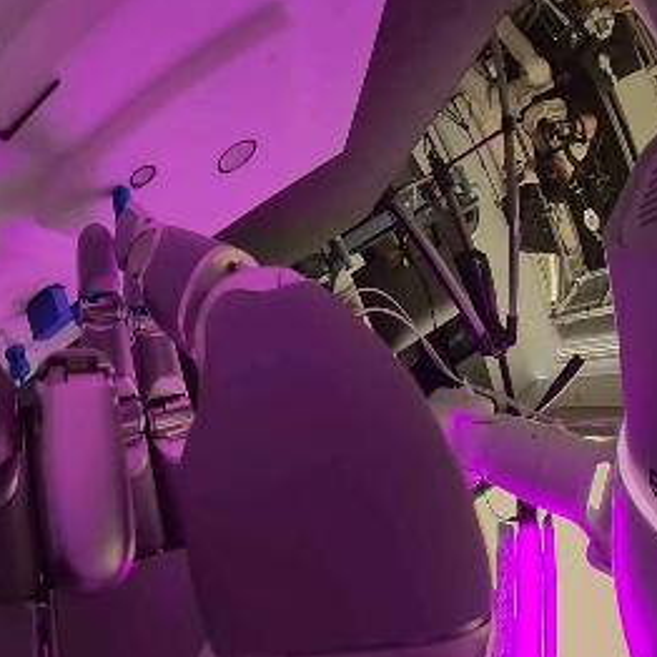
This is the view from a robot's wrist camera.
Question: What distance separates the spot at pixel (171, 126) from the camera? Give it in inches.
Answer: approximately 4.1 inches

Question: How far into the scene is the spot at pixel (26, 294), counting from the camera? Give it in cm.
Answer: approximately 11.9 centimeters

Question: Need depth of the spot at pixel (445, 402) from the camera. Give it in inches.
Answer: approximately 20.7 inches

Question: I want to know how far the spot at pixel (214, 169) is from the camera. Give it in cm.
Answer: approximately 15.2 centimeters

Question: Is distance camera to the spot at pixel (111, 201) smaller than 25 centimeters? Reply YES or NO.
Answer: YES

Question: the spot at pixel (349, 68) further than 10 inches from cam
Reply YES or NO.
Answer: NO

